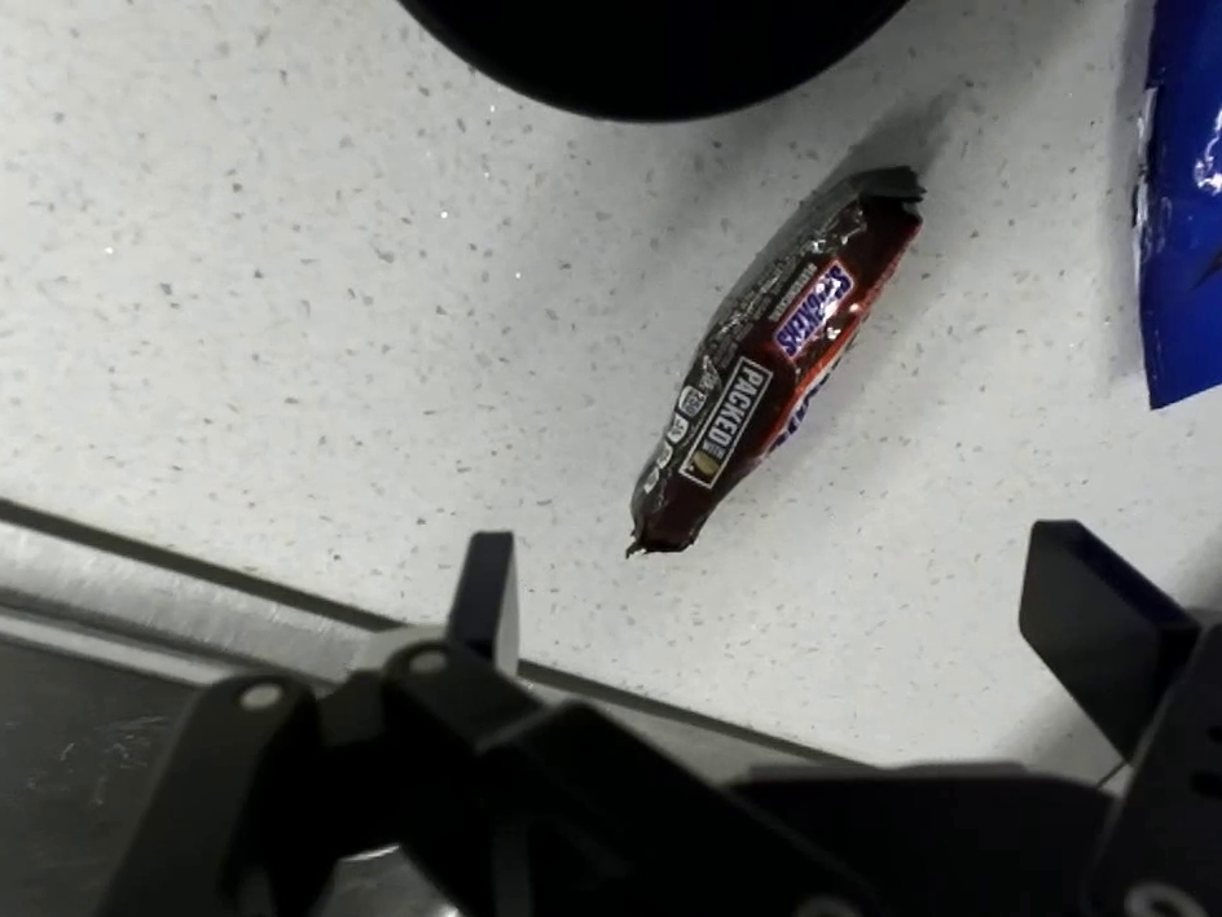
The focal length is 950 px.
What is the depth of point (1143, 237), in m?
0.257
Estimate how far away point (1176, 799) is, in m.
0.085
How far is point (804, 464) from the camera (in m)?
0.293
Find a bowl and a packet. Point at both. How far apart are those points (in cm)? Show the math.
Bowl: at (655, 53), depth ≈ 16.6 cm
Packet: at (779, 349), depth ≈ 24.0 cm
Offset in the image plane ≈ 5.6 cm
Depth offset = 24.0 - 16.6 = 7.4 cm
Straight-line distance = √(offset in the image plane² + depth offset²) = √(5.6² + 7.4²) = 9.3 cm
